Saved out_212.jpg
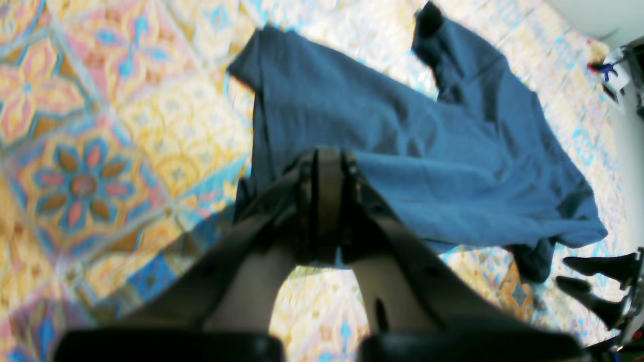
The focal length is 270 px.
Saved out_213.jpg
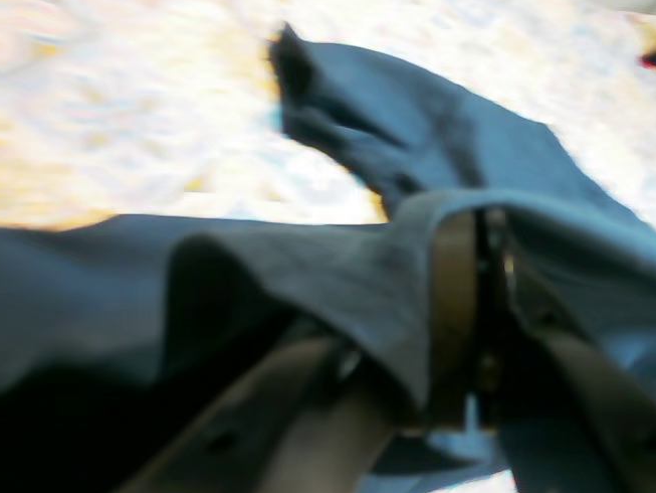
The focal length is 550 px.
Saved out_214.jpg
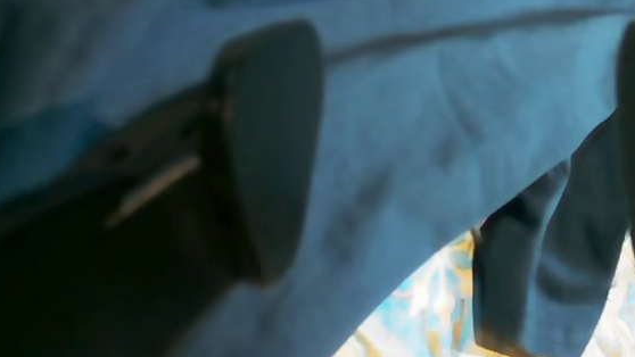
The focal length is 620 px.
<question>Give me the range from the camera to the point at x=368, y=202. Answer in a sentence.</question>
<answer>The point at x=368, y=202 is at a depth of 23.7 cm.</answer>
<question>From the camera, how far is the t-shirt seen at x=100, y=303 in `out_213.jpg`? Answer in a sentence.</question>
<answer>The camera sees the t-shirt seen at x=100, y=303 in `out_213.jpg` at a depth of 28.3 cm.</answer>
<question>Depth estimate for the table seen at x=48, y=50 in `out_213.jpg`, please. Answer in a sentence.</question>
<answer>In camera coordinates, the table seen at x=48, y=50 in `out_213.jpg` has a depth of 36.5 cm.</answer>
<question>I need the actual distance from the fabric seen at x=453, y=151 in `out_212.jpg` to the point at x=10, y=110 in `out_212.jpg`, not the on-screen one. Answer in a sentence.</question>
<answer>The actual distance between the fabric seen at x=453, y=151 in `out_212.jpg` and the point at x=10, y=110 in `out_212.jpg` is close to 47.3 cm.</answer>
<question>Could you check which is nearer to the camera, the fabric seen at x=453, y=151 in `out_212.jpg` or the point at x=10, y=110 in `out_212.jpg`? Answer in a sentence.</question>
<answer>Weighing the fabric seen at x=453, y=151 in `out_212.jpg` against the point at x=10, y=110 in `out_212.jpg` for camera distance, the nearer is the point at x=10, y=110 in `out_212.jpg`.</answer>
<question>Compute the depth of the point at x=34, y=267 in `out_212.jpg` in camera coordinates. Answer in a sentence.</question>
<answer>The point at x=34, y=267 in `out_212.jpg` is at a depth of 19.3 cm.</answer>
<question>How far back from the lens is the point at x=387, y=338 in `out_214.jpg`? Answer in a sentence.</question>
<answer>Seen from the camera, the point at x=387, y=338 in `out_214.jpg` lies at a depth of 25.8 cm.</answer>
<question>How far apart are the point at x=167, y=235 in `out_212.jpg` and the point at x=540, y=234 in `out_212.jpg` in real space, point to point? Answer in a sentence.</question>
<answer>The vector from the point at x=167, y=235 in `out_212.jpg` to the point at x=540, y=234 in `out_212.jpg` has a length of 52.1 cm.</answer>
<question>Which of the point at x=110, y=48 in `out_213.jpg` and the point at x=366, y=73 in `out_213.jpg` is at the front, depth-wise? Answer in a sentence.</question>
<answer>Checking the point at x=110, y=48 in `out_213.jpg` against the point at x=366, y=73 in `out_213.jpg`, the one with less depth is the point at x=110, y=48 in `out_213.jpg`.</answer>
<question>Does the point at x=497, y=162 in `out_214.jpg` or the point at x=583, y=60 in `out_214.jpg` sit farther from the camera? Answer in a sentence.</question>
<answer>In terms of distance to the camera, between the point at x=497, y=162 in `out_214.jpg` and the point at x=583, y=60 in `out_214.jpg` the larger belongs to the point at x=583, y=60 in `out_214.jpg`.</answer>
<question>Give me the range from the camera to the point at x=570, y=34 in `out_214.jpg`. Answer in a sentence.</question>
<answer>The distance from the camera to the point at x=570, y=34 in `out_214.jpg` is 28.7 cm.</answer>
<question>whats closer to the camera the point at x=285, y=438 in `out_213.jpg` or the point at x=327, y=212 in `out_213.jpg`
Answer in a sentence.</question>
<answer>Of the point at x=327, y=212 in `out_213.jpg` and the point at x=285, y=438 in `out_213.jpg`, the one nearer the lens is the point at x=285, y=438 in `out_213.jpg`.</answer>
